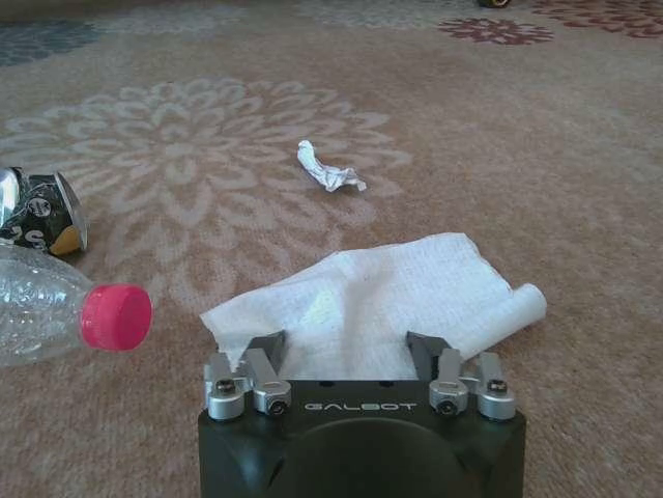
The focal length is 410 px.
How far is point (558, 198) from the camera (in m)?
0.329
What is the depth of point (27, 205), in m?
0.238
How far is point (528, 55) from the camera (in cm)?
63.4
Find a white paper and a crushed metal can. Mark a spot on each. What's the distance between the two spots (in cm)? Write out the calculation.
White paper: at (346, 311), depth ~ 22.7 cm
Crushed metal can: at (42, 218), depth ~ 24.0 cm
Gap across the image ~ 18.8 cm
Depth gap = 24.0 - 22.7 = 1.3 cm
Total distance = sqrt(gap across the image**2 + depth gap**2) = sqrt(18.8**2 + 1.3**2) = 18.8 cm
